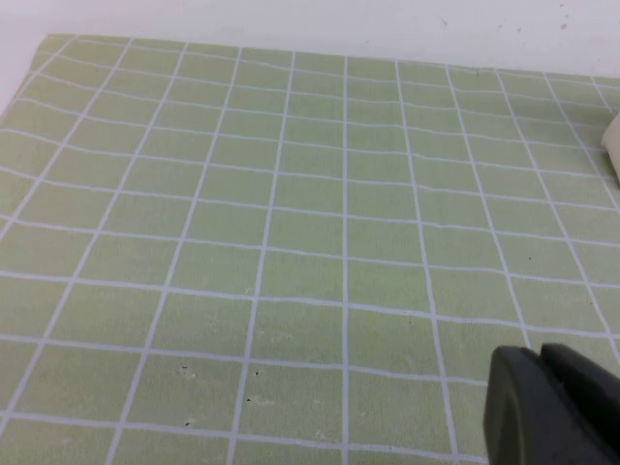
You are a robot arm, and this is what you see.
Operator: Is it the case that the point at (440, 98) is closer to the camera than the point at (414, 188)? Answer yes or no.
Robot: No.
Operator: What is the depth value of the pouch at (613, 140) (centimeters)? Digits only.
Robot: 47.0
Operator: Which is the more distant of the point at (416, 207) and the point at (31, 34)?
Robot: point at (31, 34)
